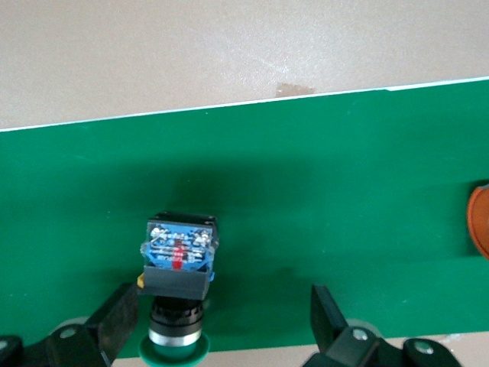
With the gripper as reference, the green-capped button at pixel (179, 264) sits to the left.
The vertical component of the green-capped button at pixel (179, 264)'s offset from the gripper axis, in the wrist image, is 2.6 cm up.
